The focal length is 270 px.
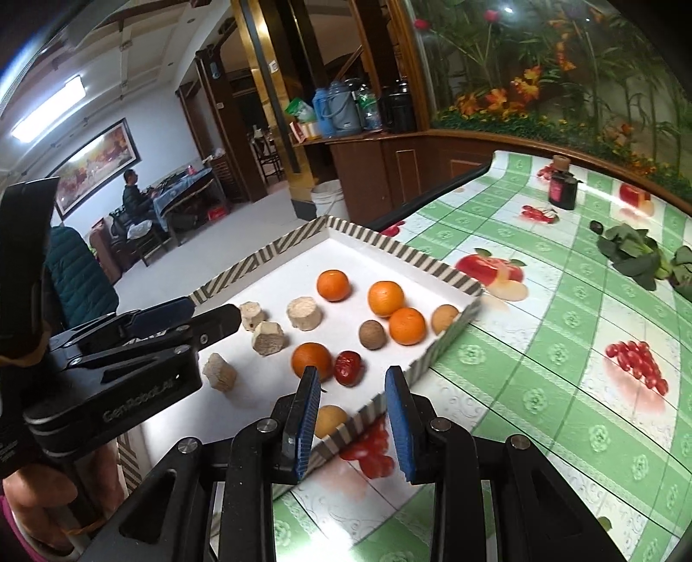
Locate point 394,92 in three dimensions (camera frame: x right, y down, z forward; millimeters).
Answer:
(250, -1158, 1077)

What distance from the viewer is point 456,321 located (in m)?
0.187

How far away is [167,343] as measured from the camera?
0.333 feet

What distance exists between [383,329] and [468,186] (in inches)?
15.73

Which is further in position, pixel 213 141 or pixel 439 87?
pixel 213 141

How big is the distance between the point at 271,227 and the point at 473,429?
263.6cm

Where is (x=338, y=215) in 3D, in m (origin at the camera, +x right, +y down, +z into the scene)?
(-0.071, -0.678, 1.883)

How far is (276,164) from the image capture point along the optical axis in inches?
152.82

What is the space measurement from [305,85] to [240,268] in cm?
206.3

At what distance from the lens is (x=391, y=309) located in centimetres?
22.4

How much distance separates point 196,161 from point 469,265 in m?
5.118

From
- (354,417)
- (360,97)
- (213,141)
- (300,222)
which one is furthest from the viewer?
(213,141)

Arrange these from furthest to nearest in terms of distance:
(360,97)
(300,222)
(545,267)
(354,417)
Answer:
(300,222) > (360,97) > (545,267) > (354,417)

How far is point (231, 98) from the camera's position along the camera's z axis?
2.488m

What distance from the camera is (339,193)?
5.864 ft

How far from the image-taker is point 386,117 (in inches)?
46.61

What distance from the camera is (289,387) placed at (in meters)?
0.207

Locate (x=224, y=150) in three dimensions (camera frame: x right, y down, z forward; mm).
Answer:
(-1714, -2175, 2940)

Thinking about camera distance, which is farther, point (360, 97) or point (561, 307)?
point (360, 97)

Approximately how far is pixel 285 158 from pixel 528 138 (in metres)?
1.879

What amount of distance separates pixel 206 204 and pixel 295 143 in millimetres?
2294

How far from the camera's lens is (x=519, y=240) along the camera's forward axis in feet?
0.967

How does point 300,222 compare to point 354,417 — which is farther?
point 300,222
